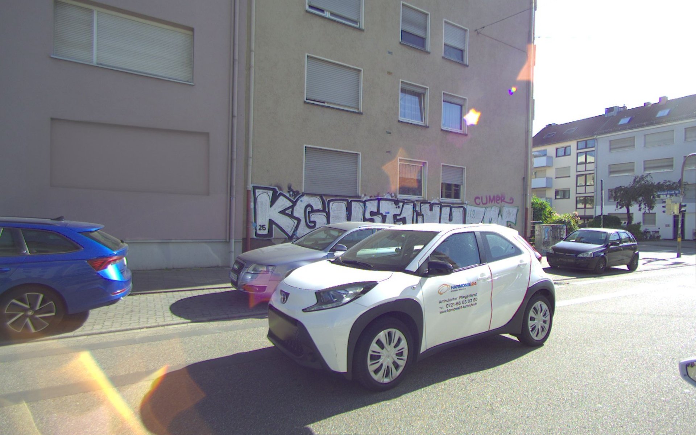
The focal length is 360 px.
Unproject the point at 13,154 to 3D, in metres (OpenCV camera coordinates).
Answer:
(-7.28, -1.35, 7.70)

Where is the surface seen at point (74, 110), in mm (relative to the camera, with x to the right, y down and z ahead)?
(-6360, -2431, 8204)

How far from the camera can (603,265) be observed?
12865 millimetres

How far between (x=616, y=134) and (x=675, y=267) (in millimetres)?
37164

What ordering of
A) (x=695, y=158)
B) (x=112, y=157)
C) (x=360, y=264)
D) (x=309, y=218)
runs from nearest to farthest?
(x=360, y=264), (x=309, y=218), (x=112, y=157), (x=695, y=158)

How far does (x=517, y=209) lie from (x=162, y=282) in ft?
49.1

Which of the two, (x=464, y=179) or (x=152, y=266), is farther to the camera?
(x=464, y=179)

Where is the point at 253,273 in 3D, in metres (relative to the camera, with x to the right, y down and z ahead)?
(-1.68, 0.89, 6.14)

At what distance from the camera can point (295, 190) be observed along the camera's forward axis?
11.0 meters

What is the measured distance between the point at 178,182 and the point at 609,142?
4967cm

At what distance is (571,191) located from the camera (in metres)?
46.7

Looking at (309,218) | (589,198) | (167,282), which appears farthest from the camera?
(589,198)

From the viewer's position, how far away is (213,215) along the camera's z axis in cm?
978

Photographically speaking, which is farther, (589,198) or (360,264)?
(589,198)

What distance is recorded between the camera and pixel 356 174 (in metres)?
12.2

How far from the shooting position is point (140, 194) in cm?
889

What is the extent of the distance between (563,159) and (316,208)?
1861 inches

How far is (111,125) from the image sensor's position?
875 cm

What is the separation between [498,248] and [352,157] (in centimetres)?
838

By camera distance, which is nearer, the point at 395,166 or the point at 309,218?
the point at 309,218

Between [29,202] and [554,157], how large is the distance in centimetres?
5423

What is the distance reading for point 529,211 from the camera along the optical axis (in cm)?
1866

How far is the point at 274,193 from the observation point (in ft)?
35.2
